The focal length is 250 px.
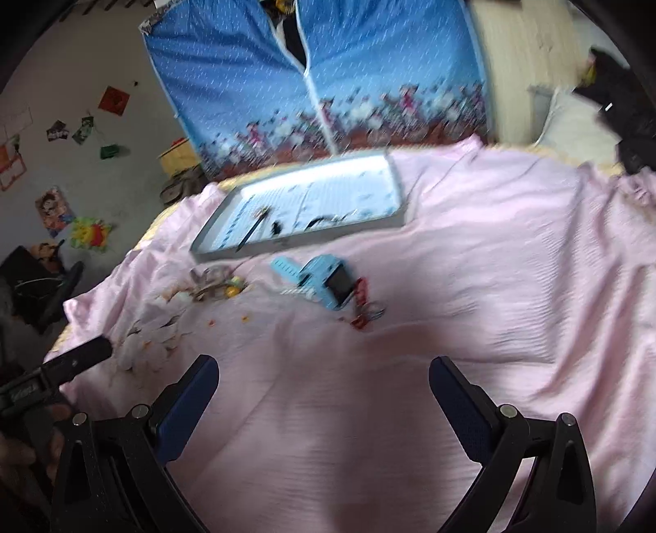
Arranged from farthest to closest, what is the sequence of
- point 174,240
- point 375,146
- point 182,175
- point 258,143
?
1. point 182,175
2. point 258,143
3. point 375,146
4. point 174,240

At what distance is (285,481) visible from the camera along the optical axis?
5.41 inches

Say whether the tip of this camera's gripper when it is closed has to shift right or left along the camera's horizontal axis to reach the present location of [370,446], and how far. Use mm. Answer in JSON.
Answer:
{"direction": "right", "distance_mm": 30}

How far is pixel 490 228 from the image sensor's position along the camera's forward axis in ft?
0.850

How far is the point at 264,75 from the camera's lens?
31.93 inches

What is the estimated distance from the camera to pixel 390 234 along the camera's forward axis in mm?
306

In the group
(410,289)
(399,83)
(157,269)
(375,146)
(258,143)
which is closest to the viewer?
(410,289)

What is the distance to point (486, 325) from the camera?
0.177 metres

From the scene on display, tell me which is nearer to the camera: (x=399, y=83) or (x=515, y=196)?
(x=515, y=196)

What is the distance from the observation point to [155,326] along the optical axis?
10.21 inches

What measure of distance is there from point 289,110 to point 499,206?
1.027 m

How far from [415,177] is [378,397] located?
37.0 cm

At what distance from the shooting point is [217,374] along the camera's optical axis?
101 millimetres

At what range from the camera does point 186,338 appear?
23.3 cm

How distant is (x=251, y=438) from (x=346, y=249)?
0.763 feet

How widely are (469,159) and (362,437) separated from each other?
44.7 cm

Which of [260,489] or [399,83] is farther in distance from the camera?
[399,83]

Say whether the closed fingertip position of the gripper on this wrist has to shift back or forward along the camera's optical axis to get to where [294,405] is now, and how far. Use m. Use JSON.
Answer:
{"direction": "forward", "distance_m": 0.048}

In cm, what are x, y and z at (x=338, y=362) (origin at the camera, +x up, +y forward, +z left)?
(-6.1, 19.4, -1.1)

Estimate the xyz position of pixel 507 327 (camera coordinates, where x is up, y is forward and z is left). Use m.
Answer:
(-0.036, 0.171, -0.156)

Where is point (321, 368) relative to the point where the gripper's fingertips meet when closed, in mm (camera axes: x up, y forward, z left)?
(-30, 65, 3)

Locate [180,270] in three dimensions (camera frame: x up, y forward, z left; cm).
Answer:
(2.5, 37.3, 23.9)

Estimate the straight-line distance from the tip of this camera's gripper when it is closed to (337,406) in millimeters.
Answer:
66

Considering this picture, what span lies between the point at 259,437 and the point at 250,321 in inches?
4.46

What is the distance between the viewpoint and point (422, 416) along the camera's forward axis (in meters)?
0.143

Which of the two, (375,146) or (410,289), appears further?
(375,146)

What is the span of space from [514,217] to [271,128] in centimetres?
112.0
